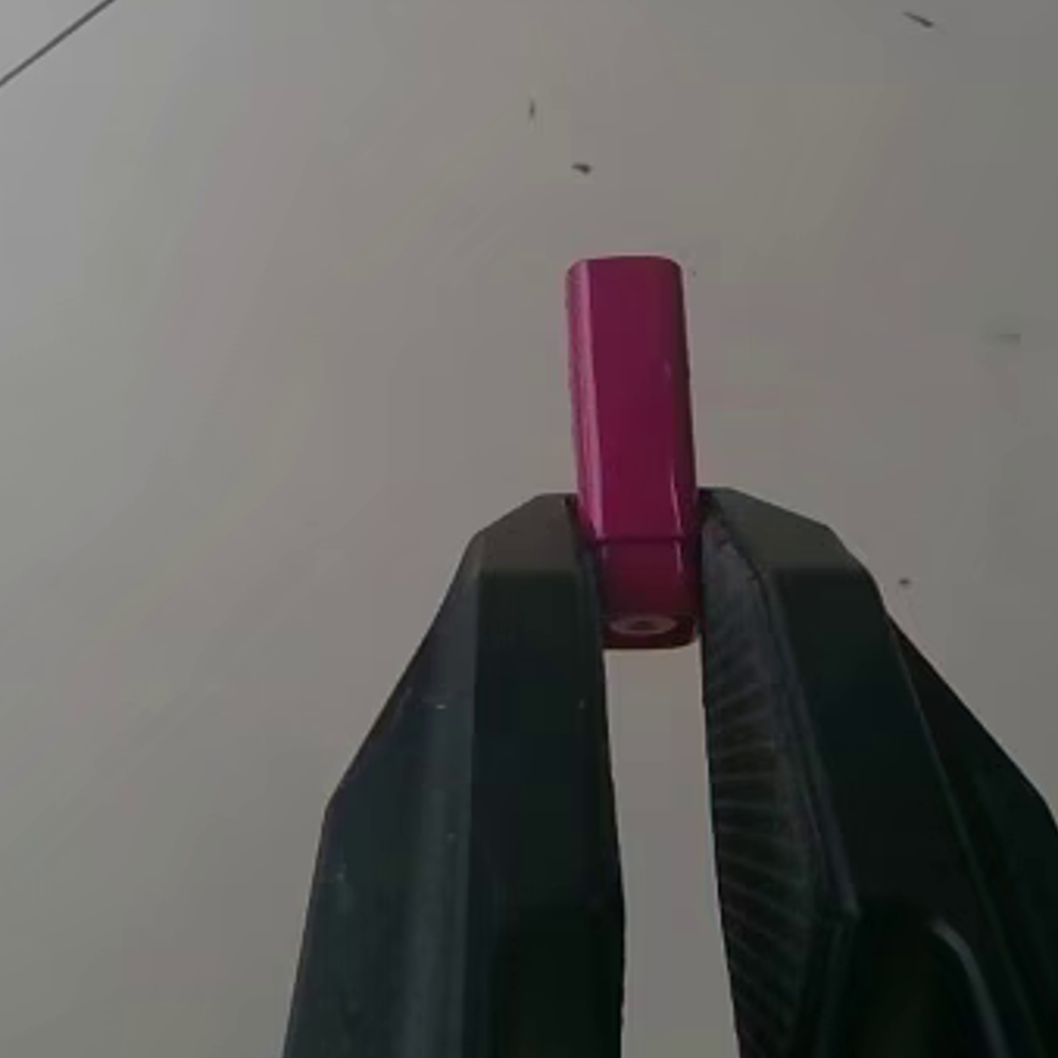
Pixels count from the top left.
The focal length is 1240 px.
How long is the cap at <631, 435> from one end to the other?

It comes to about 32 mm.

